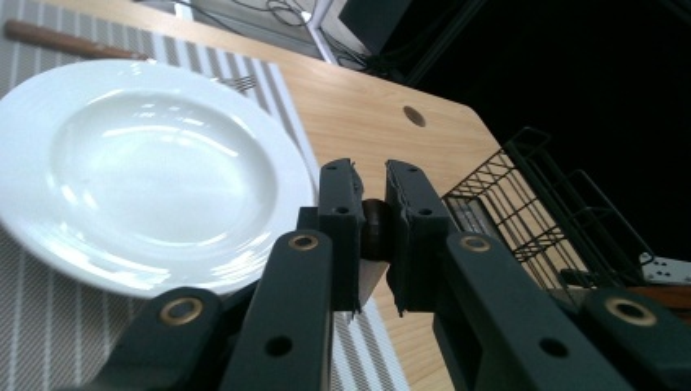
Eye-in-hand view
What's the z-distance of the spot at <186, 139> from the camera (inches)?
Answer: Depth: 11.9 in.
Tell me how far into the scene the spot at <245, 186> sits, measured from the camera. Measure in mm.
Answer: Somewhere near 307 mm.
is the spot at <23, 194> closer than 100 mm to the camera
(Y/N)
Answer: N
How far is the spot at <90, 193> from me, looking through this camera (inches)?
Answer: About 9.2 in from the camera.
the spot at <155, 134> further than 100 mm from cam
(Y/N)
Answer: Y
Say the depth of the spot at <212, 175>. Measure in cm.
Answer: Close to 29.8 cm.
